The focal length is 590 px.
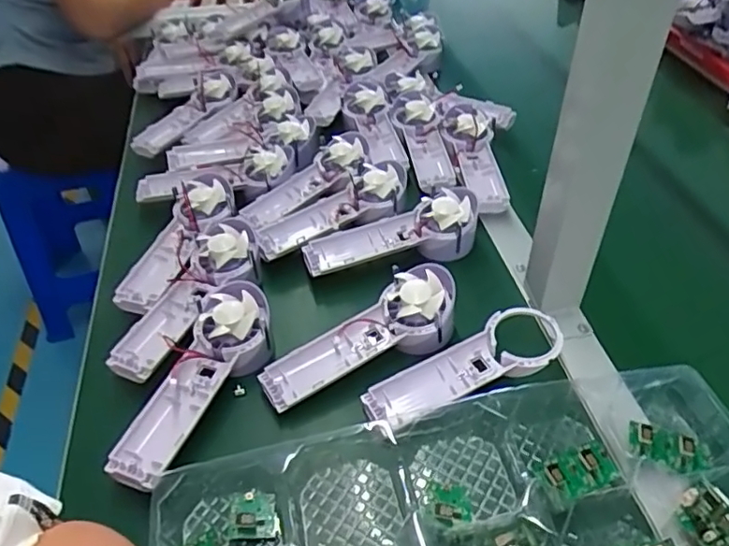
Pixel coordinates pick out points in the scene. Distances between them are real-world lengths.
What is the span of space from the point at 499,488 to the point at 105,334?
341 millimetres

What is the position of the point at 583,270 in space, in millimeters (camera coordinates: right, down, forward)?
(189, -2, 507)

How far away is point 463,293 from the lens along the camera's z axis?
2.458 feet

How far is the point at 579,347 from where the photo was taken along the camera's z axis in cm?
50.9

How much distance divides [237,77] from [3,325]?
3.645ft

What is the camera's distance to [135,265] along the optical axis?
1.746 feet

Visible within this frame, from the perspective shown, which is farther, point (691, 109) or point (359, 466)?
point (691, 109)

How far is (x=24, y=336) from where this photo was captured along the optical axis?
143.8 centimetres

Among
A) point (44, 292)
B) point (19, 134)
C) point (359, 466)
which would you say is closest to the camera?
point (359, 466)

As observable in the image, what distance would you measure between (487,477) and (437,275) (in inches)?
6.79

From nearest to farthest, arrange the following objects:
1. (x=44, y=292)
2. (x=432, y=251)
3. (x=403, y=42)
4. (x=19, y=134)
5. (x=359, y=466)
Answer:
1. (x=359, y=466)
2. (x=432, y=251)
3. (x=403, y=42)
4. (x=19, y=134)
5. (x=44, y=292)

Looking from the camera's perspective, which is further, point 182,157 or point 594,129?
point 182,157

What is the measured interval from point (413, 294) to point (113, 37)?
2.555 feet

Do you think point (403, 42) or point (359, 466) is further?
point (403, 42)

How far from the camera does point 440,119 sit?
703 mm

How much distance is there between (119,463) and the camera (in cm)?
40.4

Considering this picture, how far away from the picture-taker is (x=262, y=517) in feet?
1.279

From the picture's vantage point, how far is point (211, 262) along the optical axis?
1.774 ft

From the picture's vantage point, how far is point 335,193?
0.626m

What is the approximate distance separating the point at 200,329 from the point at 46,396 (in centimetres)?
112.4

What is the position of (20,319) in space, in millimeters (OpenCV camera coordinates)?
(-878, 118, 1499)

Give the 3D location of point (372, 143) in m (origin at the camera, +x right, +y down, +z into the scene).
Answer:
(0.011, -0.162, 0.733)

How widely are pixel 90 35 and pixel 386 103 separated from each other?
1.743 ft
